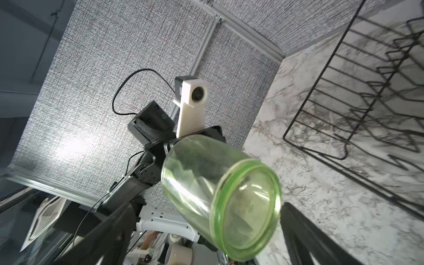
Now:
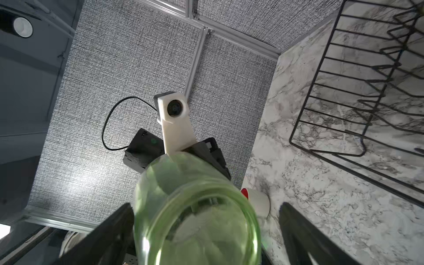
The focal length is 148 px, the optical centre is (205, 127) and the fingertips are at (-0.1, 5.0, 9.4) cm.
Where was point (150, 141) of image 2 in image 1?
[160, 116]
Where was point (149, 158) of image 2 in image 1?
[155, 132]
